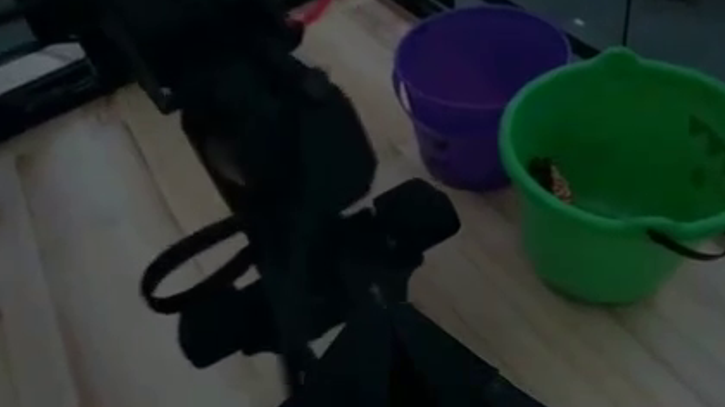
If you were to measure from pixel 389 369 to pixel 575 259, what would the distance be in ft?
1.137

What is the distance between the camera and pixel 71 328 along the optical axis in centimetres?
48.9

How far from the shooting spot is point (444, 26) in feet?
1.743

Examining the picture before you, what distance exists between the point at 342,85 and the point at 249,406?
0.389 meters

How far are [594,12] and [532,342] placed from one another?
6.569ft

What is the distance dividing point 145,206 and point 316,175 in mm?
386

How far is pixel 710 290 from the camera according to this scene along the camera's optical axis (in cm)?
44.1

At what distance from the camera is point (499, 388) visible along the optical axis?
0.070m

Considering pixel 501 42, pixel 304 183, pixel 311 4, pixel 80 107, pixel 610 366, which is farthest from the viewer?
pixel 311 4

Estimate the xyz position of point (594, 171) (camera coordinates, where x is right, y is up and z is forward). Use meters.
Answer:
(0.192, 0.026, 0.478)

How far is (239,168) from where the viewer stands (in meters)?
0.244

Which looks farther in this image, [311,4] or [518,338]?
[311,4]

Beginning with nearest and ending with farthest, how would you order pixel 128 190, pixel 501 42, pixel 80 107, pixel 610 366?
pixel 610 366, pixel 501 42, pixel 128 190, pixel 80 107

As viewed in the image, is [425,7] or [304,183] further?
[425,7]

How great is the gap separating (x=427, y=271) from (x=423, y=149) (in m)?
0.117

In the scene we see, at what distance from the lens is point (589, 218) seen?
13.26 inches

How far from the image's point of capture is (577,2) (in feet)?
7.147

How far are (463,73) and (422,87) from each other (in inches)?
1.97

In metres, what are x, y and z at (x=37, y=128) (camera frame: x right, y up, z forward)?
(-0.411, 0.095, 0.694)

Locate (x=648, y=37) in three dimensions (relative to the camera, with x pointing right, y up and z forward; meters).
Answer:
(0.963, 0.562, 1.971)

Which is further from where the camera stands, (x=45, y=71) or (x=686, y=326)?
(x=45, y=71)

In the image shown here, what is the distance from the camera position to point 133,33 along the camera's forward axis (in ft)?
0.895

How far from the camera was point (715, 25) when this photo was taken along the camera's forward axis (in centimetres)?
196.9
